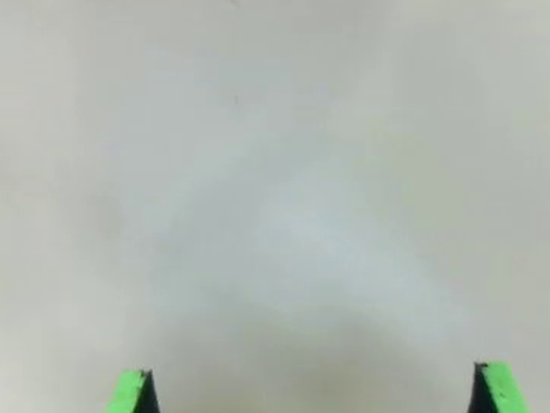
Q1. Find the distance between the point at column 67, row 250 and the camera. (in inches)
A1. 10.2 inches

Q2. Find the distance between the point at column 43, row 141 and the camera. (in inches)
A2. 10.4 inches

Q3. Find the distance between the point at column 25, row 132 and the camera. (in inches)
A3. 10.4 inches

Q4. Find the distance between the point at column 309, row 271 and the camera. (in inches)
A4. 10.5 inches

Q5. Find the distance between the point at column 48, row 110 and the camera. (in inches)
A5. 10.5 inches

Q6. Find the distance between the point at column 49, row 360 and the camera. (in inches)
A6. 9.9 inches

